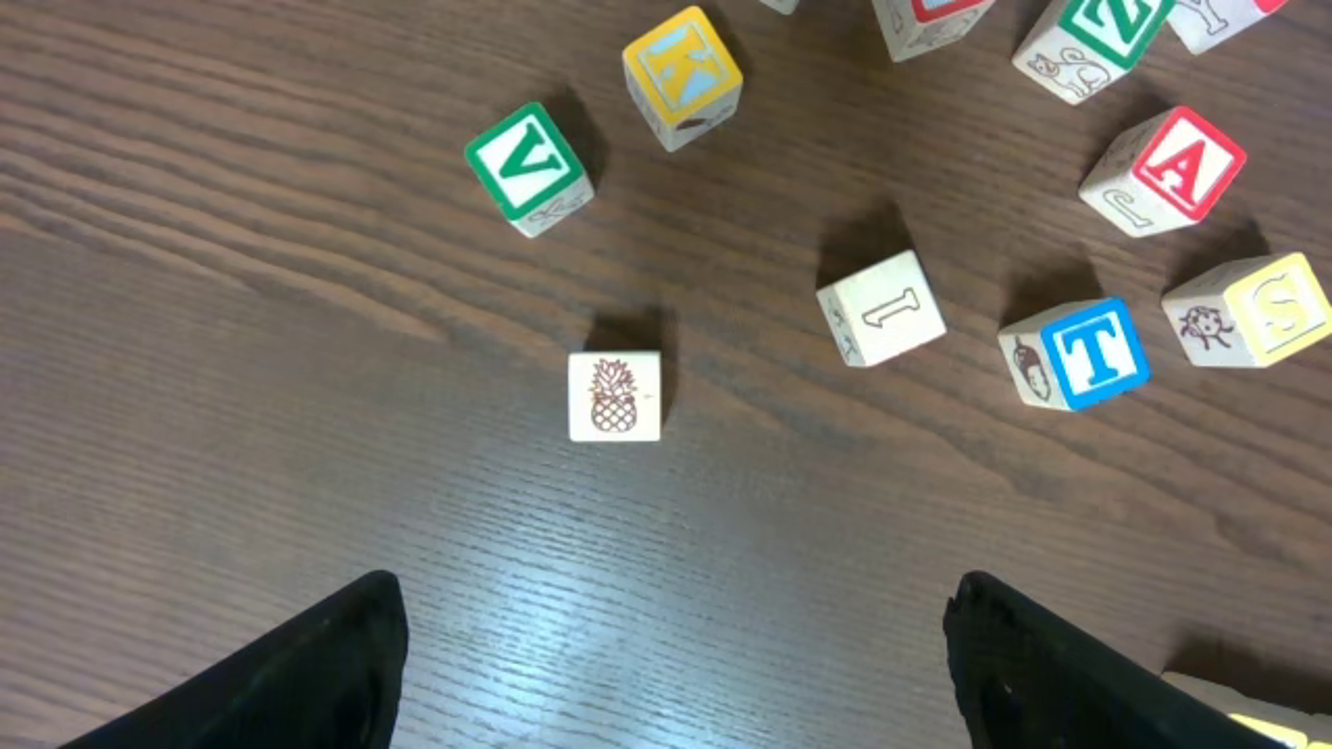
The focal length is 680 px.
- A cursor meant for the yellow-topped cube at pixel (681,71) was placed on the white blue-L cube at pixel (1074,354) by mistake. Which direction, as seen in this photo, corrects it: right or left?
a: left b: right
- a: left
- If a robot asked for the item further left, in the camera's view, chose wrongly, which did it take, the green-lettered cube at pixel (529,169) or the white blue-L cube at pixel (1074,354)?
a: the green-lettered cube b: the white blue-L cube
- b: the white blue-L cube
